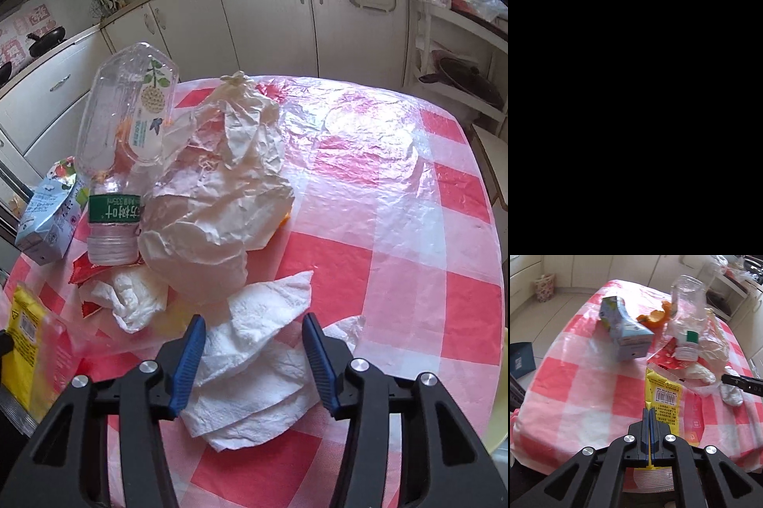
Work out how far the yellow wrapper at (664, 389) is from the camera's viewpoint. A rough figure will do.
roughly 141 millimetres
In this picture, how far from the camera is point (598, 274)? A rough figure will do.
roughly 840 millimetres
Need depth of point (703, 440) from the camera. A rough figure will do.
roughly 155 millimetres
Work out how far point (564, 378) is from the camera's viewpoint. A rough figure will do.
roughly 152 millimetres
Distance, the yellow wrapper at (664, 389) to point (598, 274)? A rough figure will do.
roughly 1230 millimetres
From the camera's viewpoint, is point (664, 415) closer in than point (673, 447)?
no
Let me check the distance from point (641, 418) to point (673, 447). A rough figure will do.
roughly 86 millimetres
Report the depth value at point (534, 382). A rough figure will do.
roughly 134 millimetres
